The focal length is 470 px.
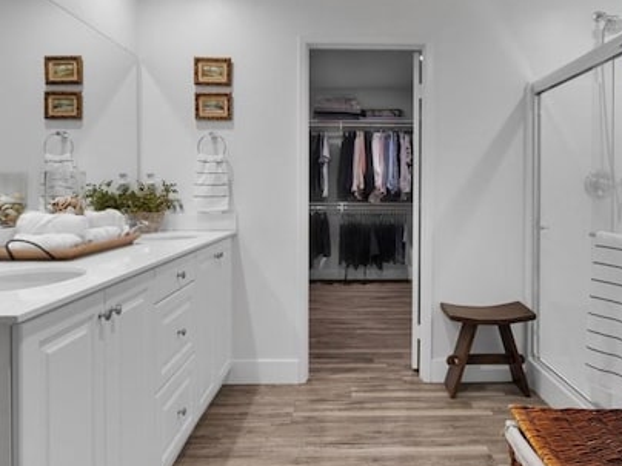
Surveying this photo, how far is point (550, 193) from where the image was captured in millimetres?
2529

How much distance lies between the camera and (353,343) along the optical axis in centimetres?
368

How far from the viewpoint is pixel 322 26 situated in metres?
2.83

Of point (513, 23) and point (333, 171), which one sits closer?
point (513, 23)

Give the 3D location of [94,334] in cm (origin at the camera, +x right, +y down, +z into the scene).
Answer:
(-57, 26, 137)

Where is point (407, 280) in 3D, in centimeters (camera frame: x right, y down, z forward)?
(121, 58, 583)

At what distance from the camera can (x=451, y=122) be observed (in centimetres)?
278

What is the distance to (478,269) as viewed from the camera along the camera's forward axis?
9.28 feet

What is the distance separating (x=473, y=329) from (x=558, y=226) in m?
0.74

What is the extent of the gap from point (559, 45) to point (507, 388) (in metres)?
2.11

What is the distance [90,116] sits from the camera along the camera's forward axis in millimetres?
2524

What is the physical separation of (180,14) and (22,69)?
3.91ft

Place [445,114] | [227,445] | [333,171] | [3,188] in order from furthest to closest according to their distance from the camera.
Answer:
[333,171] → [445,114] → [227,445] → [3,188]

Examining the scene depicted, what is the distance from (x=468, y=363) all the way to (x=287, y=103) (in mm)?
1877

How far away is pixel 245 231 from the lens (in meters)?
2.98

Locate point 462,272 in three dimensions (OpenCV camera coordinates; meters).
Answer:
(0.93, 0.24, 2.84)

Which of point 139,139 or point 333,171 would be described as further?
point 333,171

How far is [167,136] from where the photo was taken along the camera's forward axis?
9.81 feet

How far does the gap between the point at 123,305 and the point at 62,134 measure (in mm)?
1212

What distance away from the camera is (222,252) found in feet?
8.91

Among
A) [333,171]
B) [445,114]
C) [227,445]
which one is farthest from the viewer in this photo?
[333,171]

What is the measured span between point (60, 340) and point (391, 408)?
185 centimetres

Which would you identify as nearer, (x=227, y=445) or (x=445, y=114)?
(x=227, y=445)
